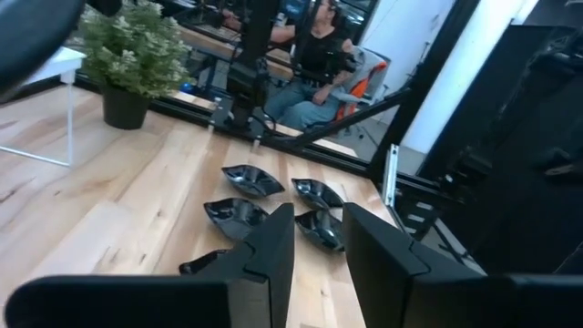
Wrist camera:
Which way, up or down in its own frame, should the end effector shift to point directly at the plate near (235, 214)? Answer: down
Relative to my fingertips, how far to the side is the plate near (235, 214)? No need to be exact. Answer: 9 centimetres left
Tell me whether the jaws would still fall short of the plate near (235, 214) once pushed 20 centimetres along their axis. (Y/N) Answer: Y
